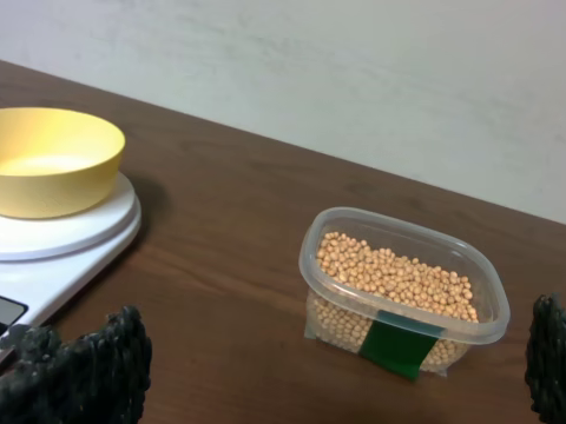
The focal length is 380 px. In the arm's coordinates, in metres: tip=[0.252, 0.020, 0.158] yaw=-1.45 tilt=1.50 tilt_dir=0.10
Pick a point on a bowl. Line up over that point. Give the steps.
Bowl: pixel (40, 153)
Spot straight below the gripper: below the image
Gap right in the image: about -0.239 m
Gap up in the image: about 0.243 m
Image right, in the arm's axes = (cos(yaw), sin(yaw)) = (cos(-1.45), sin(-1.45)) = (0.121, -0.993)
Image up, in the arm's axes = (-sin(yaw), cos(yaw)) = (0.993, 0.121)
Move = gap right * image right + gap up * image up = -0.239 * (0.121, -0.993) + 0.243 * (0.993, 0.121) = (0.212, 0.267) m
New position = tip + move = (0.252, 0.020) + (0.212, 0.267) = (0.464, 0.287) m
Distance to move = sqrt(0.212^2 + 0.267^2) = 0.341 m
Already lined up (within 0.02 m)? 0.341 >= 0.02, so no
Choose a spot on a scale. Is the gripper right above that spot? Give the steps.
Scale: pixel (30, 259)
Spot straight below the gripper: below the image
Gap right in the image: about -0.189 m
Gap up in the image: about 0.148 m
Image right, in the arm's axes = (cos(yaw), sin(yaw)) = (cos(-1.45), sin(-1.45)) = (0.121, -0.993)
Image up, in the arm's axes = (-sin(yaw), cos(yaw)) = (0.993, 0.121)
Move = gap right * image right + gap up * image up = -0.189 * (0.121, -0.993) + 0.148 * (0.993, 0.121) = (0.124, 0.206) m
New position = tip + move = (0.252, 0.020) + (0.124, 0.206) = (0.376, 0.226) m
Distance to move = sqrt(0.124^2 + 0.206^2) = 0.240 m
Lined up (within 0.02 m)? 0.240 >= 0.02, so no
